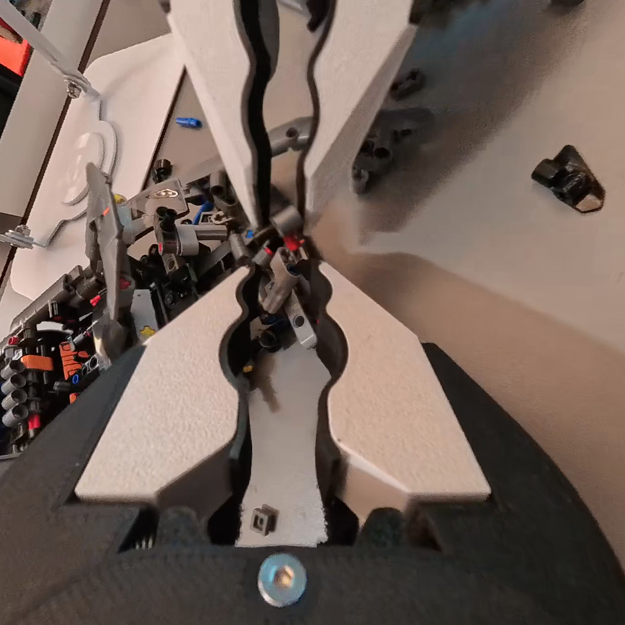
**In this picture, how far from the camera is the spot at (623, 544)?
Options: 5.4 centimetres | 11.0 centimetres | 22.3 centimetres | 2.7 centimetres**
11.0 centimetres

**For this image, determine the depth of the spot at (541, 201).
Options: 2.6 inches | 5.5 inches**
5.5 inches

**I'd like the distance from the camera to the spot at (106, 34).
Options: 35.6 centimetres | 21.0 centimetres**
35.6 centimetres

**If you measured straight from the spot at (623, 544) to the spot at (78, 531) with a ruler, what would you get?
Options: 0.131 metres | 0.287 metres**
0.131 metres

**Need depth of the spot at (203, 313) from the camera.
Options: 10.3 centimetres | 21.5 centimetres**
10.3 centimetres

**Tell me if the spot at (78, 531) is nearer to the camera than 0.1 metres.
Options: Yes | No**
Yes

